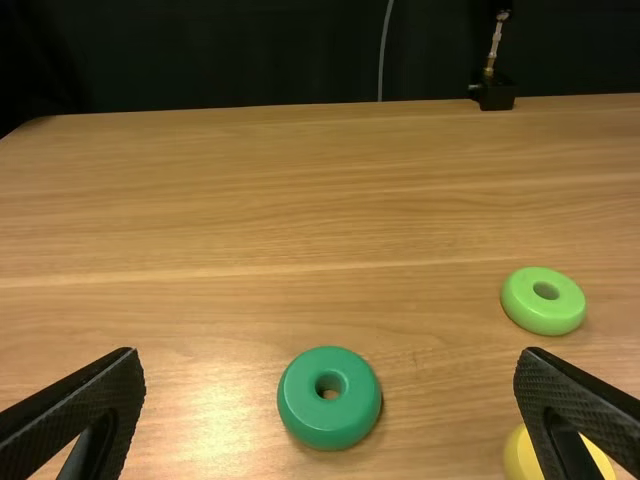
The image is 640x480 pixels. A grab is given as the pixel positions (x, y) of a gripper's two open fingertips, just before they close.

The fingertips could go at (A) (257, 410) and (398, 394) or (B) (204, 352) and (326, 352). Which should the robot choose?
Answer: A

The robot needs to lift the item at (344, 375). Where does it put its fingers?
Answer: [[260, 404], [397, 401]]

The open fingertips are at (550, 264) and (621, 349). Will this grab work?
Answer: No

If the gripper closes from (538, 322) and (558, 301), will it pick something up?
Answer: No

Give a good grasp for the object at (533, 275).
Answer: [[487, 282], [597, 333]]

